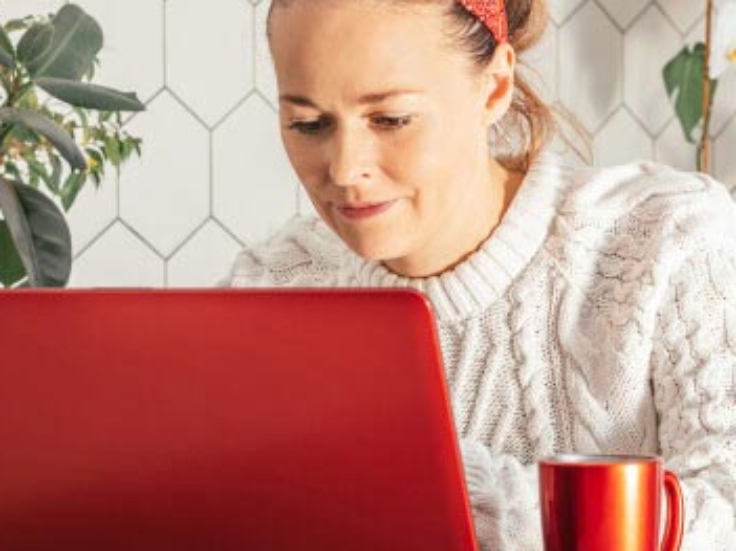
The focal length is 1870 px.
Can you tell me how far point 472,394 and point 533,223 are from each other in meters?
0.16

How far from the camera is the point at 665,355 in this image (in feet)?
4.93

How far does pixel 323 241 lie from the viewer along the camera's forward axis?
5.76 feet

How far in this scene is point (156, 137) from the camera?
2.29 m

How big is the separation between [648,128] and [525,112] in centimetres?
111

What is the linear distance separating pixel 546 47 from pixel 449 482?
1.80 m

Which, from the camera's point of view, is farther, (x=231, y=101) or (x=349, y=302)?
(x=231, y=101)

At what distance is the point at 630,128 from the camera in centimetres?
281

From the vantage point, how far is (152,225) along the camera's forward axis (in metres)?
2.29

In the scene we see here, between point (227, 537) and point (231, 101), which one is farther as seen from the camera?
point (231, 101)

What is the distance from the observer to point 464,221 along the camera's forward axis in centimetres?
161

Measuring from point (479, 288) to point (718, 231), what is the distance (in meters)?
0.21

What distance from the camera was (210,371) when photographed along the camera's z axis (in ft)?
3.18

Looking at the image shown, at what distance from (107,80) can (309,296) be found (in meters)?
1.36

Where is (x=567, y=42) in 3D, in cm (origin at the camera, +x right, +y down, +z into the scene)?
(29, -34, 272)

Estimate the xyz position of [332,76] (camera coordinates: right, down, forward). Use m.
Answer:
(-0.03, -0.15, 1.43)

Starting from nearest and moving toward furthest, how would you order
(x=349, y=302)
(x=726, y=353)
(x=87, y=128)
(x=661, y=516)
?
(x=349, y=302) < (x=661, y=516) < (x=726, y=353) < (x=87, y=128)

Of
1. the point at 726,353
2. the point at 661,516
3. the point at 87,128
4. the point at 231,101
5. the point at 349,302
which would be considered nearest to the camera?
the point at 349,302

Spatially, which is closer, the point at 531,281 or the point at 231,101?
the point at 531,281

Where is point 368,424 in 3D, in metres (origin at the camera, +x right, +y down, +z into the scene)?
(0.00, 0.08, 0.95)

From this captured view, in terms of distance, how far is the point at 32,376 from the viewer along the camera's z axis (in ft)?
3.33

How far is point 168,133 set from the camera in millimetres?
2305

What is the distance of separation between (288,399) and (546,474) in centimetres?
17
